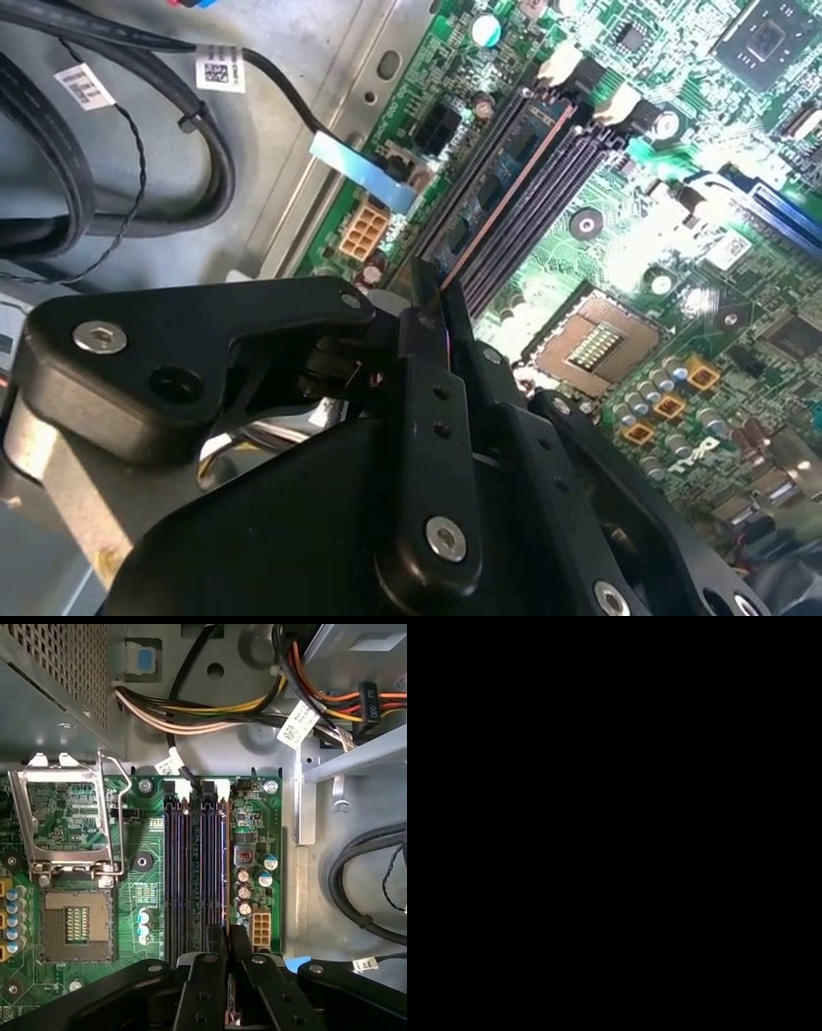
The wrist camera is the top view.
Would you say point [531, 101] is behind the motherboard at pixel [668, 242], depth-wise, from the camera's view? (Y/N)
N
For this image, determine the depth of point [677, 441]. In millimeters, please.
~229 mm
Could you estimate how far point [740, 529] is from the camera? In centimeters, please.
~24.0 cm
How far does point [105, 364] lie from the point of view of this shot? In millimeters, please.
~66 mm
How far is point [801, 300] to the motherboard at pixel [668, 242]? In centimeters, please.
~6.2 cm
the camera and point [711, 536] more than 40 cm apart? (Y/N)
N
